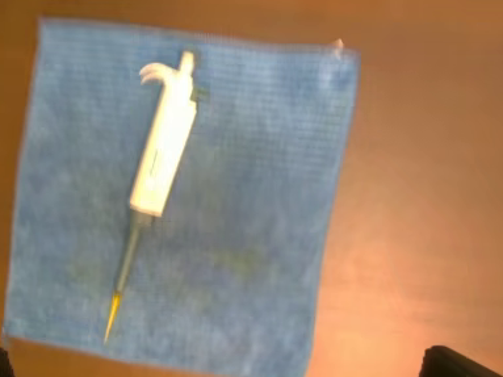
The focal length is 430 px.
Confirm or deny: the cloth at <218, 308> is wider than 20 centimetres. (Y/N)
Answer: Y
